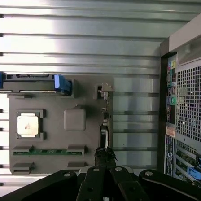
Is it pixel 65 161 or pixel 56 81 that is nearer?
pixel 56 81

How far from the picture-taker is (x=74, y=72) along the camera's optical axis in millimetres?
376

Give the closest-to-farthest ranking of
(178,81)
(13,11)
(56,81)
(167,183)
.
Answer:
1. (167,183)
2. (56,81)
3. (178,81)
4. (13,11)

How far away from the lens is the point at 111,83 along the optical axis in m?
0.376

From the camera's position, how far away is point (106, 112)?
1.045 feet

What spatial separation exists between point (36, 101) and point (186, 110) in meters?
0.286

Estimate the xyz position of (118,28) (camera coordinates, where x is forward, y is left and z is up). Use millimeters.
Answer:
(378, -39, 154)

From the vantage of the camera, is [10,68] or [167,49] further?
[10,68]

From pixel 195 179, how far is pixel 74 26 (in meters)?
0.356

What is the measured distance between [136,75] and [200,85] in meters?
0.144

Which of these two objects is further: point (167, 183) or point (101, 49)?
point (101, 49)

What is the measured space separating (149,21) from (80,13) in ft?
0.487

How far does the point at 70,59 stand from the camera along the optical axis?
1.231 feet

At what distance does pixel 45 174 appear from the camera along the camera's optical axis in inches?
14.70

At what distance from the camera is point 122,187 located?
0.085 meters

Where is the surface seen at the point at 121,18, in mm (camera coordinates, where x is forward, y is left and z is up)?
(378, -45, 175)

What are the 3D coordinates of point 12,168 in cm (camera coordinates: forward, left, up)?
(34.4, 17.5, -13.6)

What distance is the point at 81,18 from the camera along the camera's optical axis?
37.4 centimetres

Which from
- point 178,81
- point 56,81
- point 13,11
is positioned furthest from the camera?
point 13,11

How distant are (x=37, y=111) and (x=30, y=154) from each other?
8.6cm

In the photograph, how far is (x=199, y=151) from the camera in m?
0.257

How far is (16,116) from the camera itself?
0.351m

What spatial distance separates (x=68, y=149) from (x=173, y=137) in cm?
21.8
